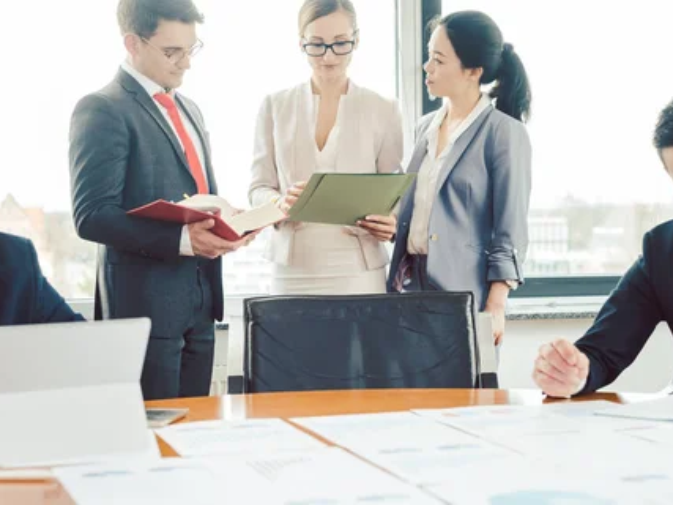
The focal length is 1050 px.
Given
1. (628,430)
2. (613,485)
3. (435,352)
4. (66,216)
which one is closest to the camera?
(613,485)

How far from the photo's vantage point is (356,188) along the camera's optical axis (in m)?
2.78

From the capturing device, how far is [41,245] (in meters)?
3.99

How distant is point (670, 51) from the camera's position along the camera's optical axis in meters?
4.44

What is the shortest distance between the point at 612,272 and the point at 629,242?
15 centimetres

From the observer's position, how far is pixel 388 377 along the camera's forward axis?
7.25 ft

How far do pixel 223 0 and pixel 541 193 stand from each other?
152 centimetres

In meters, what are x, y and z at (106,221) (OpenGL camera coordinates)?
(-0.58, 0.08, -2.67)

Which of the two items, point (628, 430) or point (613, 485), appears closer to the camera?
point (613, 485)

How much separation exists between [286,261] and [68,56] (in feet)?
4.65

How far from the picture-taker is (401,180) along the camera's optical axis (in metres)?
2.82

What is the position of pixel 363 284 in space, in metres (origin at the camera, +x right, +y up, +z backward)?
(0.08, -0.10, -3.12)

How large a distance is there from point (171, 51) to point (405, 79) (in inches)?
62.4

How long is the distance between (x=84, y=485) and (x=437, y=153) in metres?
2.08

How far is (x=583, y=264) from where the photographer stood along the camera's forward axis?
440 centimetres

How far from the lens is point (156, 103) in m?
2.84

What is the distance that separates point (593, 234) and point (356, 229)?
164 centimetres

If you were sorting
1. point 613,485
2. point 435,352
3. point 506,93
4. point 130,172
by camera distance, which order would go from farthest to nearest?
point 506,93, point 130,172, point 435,352, point 613,485

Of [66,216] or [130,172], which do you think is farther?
[66,216]

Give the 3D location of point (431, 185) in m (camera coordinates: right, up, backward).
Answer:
(0.29, 0.20, -3.15)

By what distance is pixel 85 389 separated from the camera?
1505 millimetres

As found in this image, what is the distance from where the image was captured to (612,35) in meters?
4.37

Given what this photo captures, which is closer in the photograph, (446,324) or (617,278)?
(446,324)
